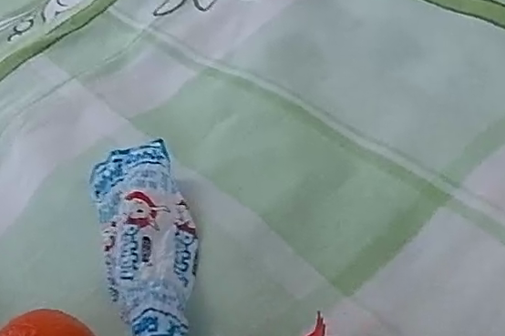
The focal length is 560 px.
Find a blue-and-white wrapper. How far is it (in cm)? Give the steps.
Position in the image: (152, 242)
Opposite edges: (105, 262), (198, 247)
Size in the image = √((198 - 105)² + (262 - 247)²) = 94 px
Actual size ≈ 2.8 cm
Distance from the camera = focal length × actual size / size in the image = 560 × 2.8 / 94 = 16.7 cm
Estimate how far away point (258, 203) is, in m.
0.175
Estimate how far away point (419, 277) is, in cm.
14.5
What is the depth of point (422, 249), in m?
0.150
